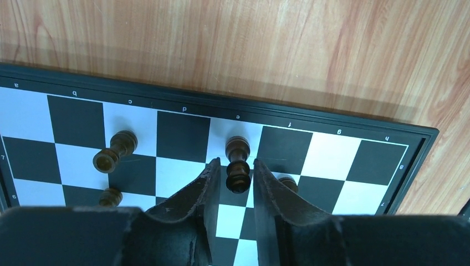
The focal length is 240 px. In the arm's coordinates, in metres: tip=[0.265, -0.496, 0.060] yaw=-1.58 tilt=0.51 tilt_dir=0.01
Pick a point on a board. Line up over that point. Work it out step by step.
Board: pixel (354, 158)
Where the gripper would land: (237, 163)
Gap right in the picture ≈ 0.086 m
Gap up in the picture ≈ -0.008 m, after correcting for the viewing angle (in raw pixels, the point is above the landing spot)
Picture right, in the arm's axes = (cos(yaw), sin(yaw)) = (cos(-1.58), sin(-1.58)) = (-0.009, -1.000)
Picture up, in the arm's axes = (-sin(yaw), cos(yaw)) = (1.000, -0.009)
Move = gap right × picture right + gap up × picture up = 0.086 × (-0.009, -1.000) + (-0.008) × (1.000, -0.009) = (-0.009, -0.086) m
New position = tip + move = (0.265, -0.496) + (-0.009, -0.086) = (0.256, -0.582) m
Length of the move = √((-0.009)² + (-0.086)²) = 0.086 m
Lined up before moving (within 0.02 m)? 0.086 ≥ 0.02, so no
